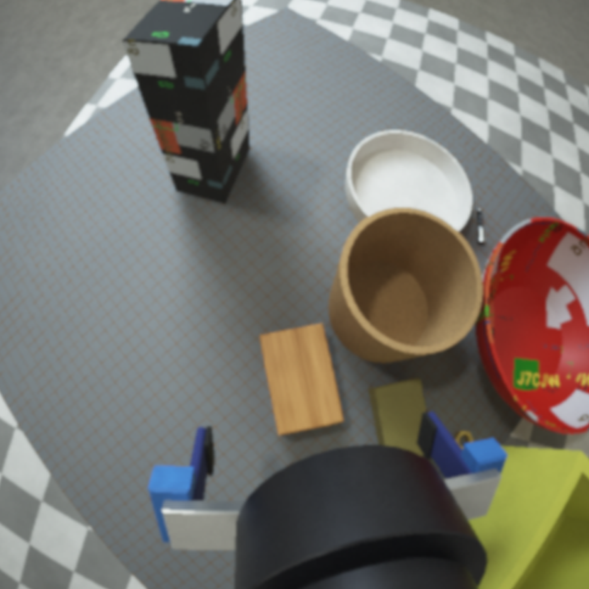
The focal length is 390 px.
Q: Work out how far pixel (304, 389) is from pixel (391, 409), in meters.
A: 0.06
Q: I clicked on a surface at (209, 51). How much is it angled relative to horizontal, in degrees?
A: 90
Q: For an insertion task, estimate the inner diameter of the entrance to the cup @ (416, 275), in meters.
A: 0.08
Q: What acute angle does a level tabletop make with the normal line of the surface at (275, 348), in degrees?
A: 90
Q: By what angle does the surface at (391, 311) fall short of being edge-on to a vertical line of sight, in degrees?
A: 90
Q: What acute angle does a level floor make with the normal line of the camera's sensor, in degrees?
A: 72
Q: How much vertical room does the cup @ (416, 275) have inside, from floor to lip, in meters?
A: 0.07
